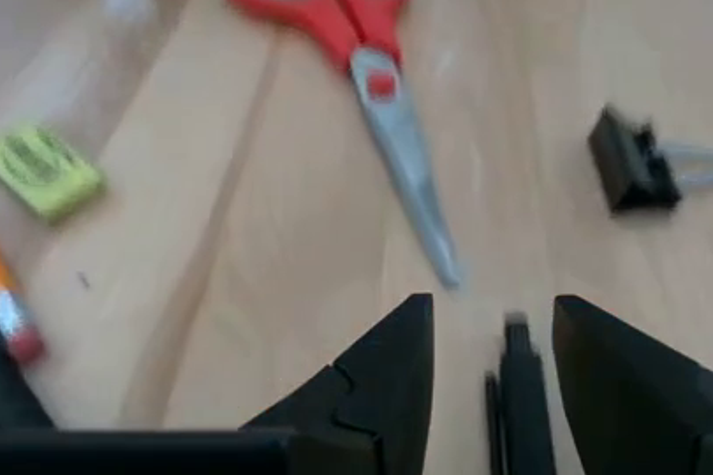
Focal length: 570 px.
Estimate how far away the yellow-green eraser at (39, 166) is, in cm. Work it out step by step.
True size: about 2.0 cm
Edge pixels: (16, 192), (63, 141)
Apparent size = sqrt((63 - 16)^2 + (192 - 141)^2) = 69 px
Depth = focal length * true size / apparent size = 570 * 2.0 / 69 = 16.5 cm
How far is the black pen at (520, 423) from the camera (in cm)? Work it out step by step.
True size: about 1.3 cm
Edge pixels: (490, 427), (548, 421)
Apparent size = sqrt((548 - 490)^2 + (427 - 421)^2) = 58 px
Depth = focal length * true size / apparent size = 570 * 1.3 / 58 = 12.8 cm
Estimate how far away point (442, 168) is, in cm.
17.9
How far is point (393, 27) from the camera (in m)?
0.22
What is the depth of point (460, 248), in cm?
15.9
